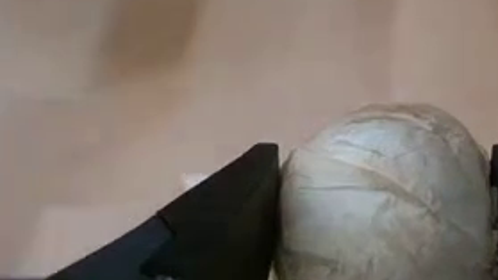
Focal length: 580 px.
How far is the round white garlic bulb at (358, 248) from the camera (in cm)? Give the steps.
Actual size ~ 3.6 cm
Opposite edges: (275, 258), (495, 233)
Size in pixels = sqrt((495 - 275)**2 + (258 - 233)**2) = 221 px
Depth = focal length * actual size / size in pixels = 580 * 3.6 / 221 = 9.4 cm
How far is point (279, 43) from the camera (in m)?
0.268
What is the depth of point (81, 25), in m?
0.282
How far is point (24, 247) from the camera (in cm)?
23.1
